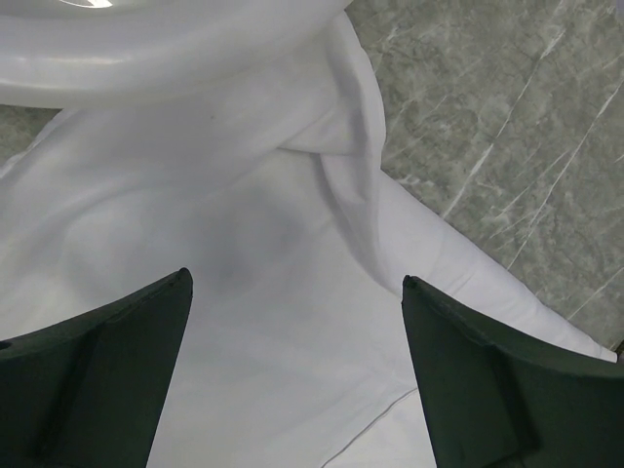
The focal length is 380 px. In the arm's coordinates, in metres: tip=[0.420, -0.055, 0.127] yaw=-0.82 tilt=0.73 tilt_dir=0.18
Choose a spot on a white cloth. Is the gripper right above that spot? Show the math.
White cloth: at (248, 182)
Where the gripper would land: (227, 219)
Gap right in the picture ≈ 0.015 m
Gap up in the picture ≈ 0.023 m
Picture right, in the arm's axes = (cos(yaw), sin(yaw)) = (cos(-0.82), sin(-0.82)) = (0.682, -0.731)
Picture up, in the arm's axes = (-sin(yaw), cos(yaw)) = (0.731, 0.682)
Move = gap right * picture right + gap up * picture up = 0.015 * (0.682, -0.731) + 0.023 * (0.731, 0.682) = (0.027, 0.005) m
Goal = tip + move = (0.420, -0.055) + (0.027, 0.005) = (0.447, -0.050) m
Length of the move = sqrt(0.027^2 + 0.005^2) = 0.027 m
Lined up (within 0.02 m)? 0.027 >= 0.02, so no
